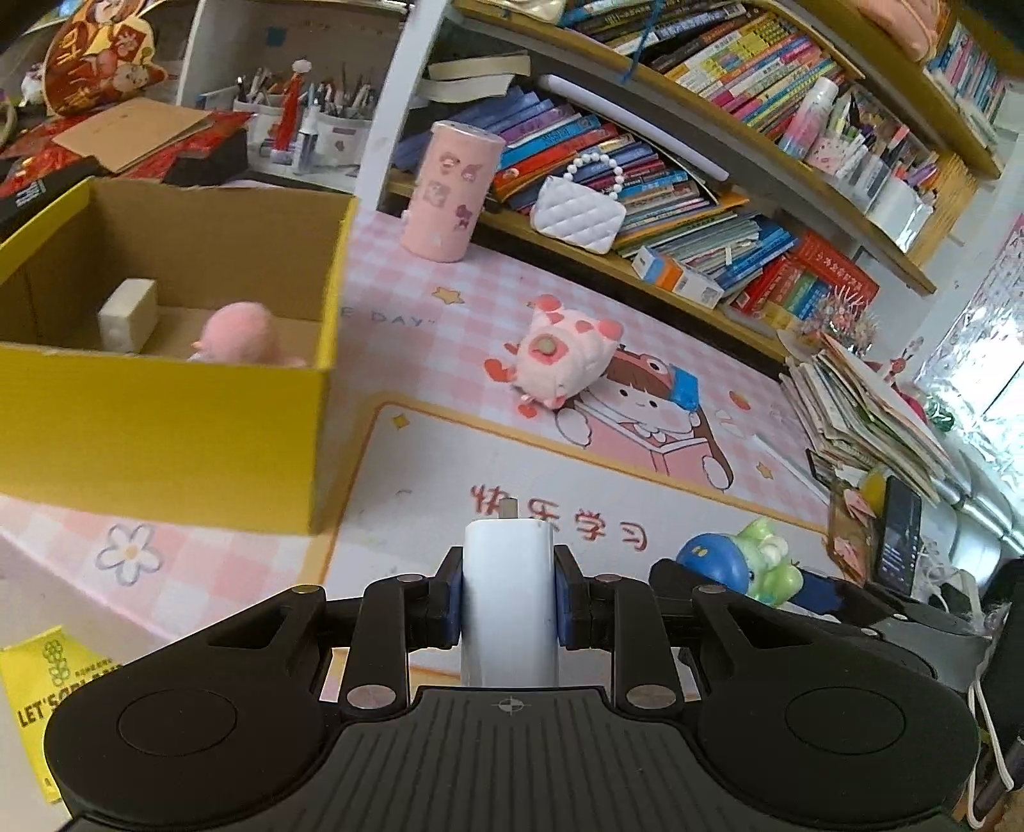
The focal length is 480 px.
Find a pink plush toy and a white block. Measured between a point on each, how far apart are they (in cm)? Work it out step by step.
Pink plush toy: pixel (567, 347), depth: about 38.1 cm
White block: pixel (129, 310), depth: about 25.0 cm
Gap in the image plane: about 31.9 cm
Depth gap = 38.1 - 25.0 = 13.1 cm
Distance = sqrt(gap in the image plane^2 + depth gap^2) = sqrt(31.9^2 + 13.1^2) = 34.5 cm
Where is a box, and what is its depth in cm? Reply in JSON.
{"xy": [158, 434], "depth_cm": 16.9}
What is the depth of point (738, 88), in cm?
51.1
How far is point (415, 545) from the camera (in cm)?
27.6
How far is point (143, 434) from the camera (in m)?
0.166
